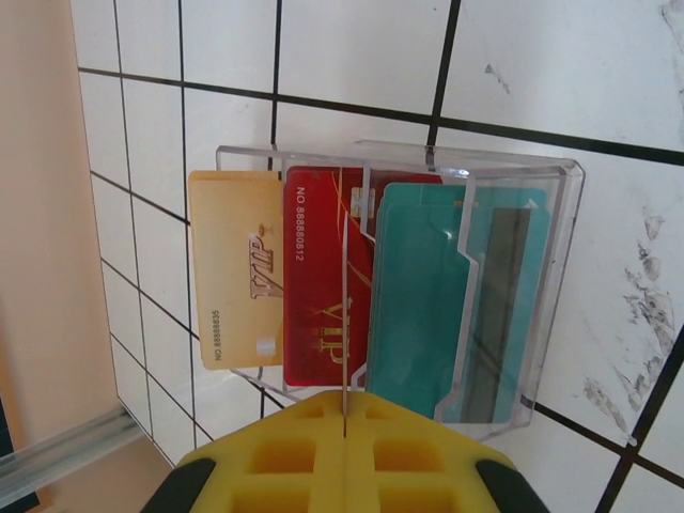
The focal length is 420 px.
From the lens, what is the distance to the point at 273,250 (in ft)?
0.579

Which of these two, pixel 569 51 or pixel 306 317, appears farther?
pixel 306 317

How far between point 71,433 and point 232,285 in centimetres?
54.1

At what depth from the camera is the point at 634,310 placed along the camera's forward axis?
0.446 ft

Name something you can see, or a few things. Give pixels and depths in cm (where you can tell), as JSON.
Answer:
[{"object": "teal card", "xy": [417, 300], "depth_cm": 13.9}, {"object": "red card", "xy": [316, 289], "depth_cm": 16.1}, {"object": "tan card", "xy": [235, 278], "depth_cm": 17.9}, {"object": "clear stand", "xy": [556, 214]}]

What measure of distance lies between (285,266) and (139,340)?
36.4 cm

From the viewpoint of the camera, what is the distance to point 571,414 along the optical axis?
15.7 centimetres

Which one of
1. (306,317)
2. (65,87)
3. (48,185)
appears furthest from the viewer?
(48,185)

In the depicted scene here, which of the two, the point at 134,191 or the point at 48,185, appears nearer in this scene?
the point at 134,191

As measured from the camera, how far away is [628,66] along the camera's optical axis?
0.123 metres

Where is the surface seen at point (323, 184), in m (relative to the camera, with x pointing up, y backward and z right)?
(0.026, -0.148, -0.006)

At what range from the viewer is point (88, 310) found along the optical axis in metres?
0.522

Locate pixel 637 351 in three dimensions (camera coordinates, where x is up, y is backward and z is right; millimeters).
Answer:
(-30, -138, 98)

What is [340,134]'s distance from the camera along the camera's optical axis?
0.666ft

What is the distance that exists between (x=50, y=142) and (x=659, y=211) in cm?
51.4

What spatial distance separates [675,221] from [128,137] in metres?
0.381

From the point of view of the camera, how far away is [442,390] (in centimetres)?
15.1

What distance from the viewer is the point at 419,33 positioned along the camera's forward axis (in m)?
0.165
